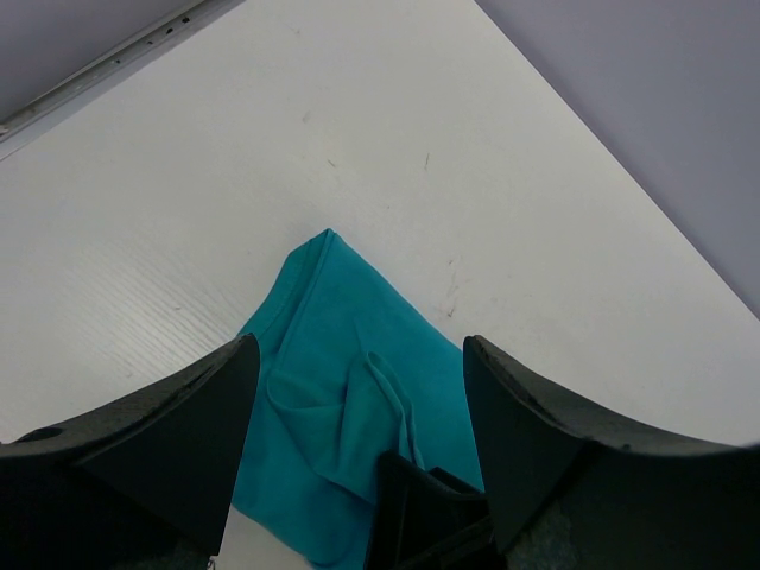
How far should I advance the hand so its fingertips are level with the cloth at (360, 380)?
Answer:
6.9 centimeters
